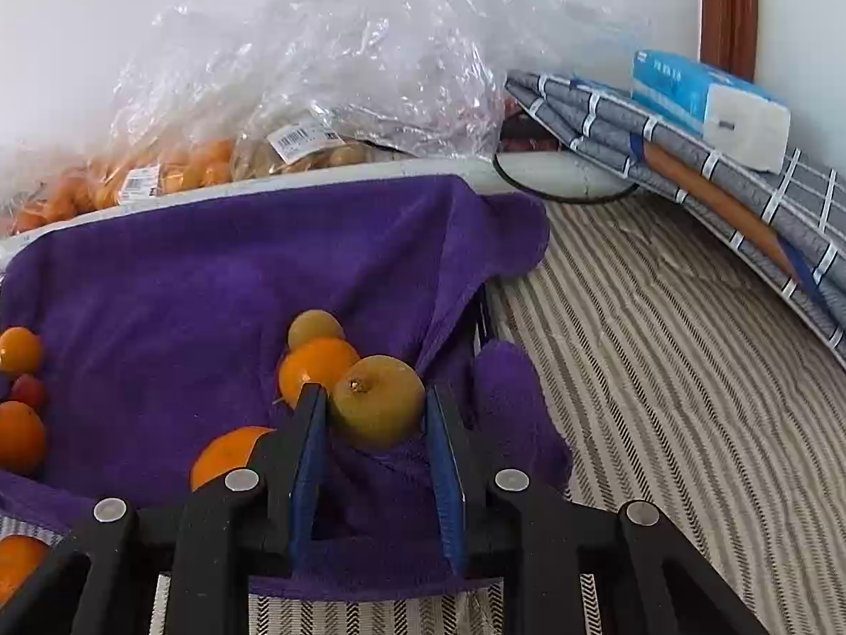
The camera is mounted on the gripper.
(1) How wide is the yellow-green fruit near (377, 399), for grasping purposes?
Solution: Probably around 2.6 centimeters.
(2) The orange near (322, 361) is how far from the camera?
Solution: It's roughly 15.8 centimeters from the lens.
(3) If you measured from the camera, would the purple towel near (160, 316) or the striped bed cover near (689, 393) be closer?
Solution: It looks like the striped bed cover is nearer.
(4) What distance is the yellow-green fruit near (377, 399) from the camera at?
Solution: It's 11.4 centimeters away.
